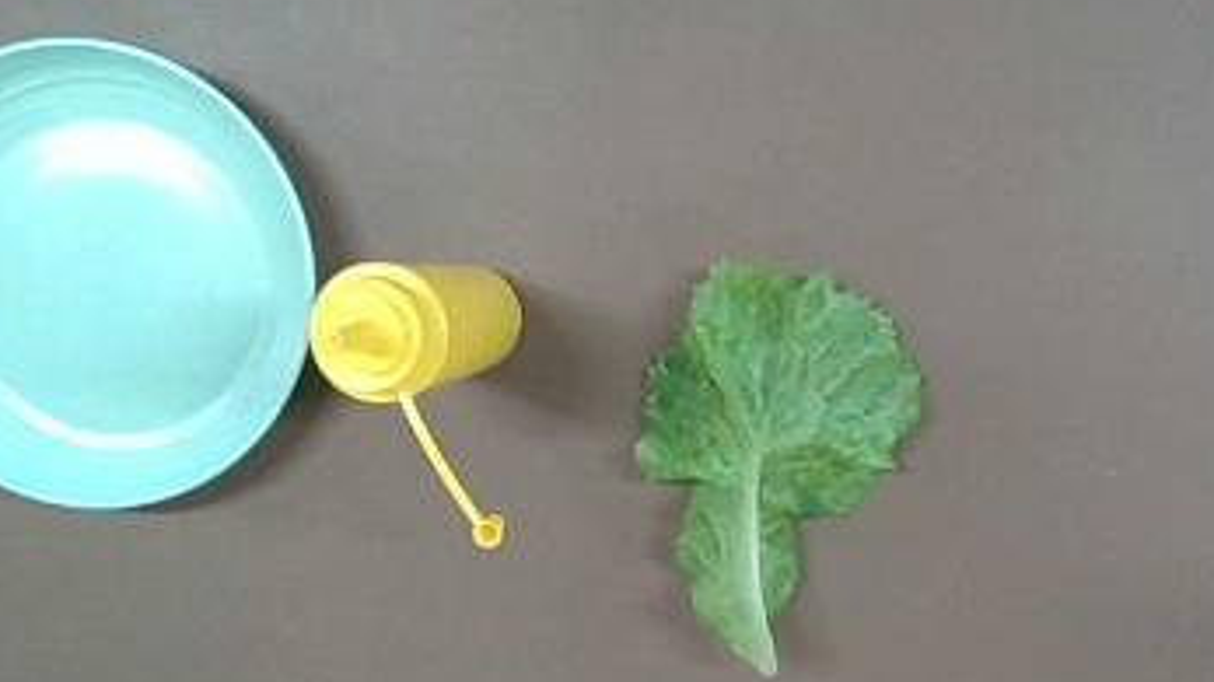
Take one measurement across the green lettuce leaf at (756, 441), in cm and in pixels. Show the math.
Physical size ≈ 14.0 cm
Opposite edges: (682, 569), (845, 291)
Apparent size = √((845 - 682)² + (569 - 291)²) = 322 px
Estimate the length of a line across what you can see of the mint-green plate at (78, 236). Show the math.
Physical size ≈ 19.8 cm
Opposite edges: (83, 40), (83, 505)
Apparent size = 505 - 40 = 465 px
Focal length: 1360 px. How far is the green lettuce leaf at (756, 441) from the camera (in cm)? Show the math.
Distance from the camera = focal length × physical size / apparent size = 1360 × 14.0 / 322 = 59.1 cm
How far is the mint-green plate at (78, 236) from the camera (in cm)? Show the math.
Distance from the camera = focal length × physical size / apparent size = 1360 × 19.8 / 465 = 57.9 cm
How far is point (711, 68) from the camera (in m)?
0.578
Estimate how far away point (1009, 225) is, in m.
0.586
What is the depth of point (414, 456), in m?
0.607
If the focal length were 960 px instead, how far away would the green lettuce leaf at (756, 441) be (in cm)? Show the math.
Distance from the camera = focal length × physical size / apparent size = 960 × 14.0 / 322 = 41.7 cm
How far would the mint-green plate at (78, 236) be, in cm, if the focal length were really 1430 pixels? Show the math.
Distance from the camera = focal length × physical size / apparent size = 1430 × 19.8 / 465 = 60.9 cm
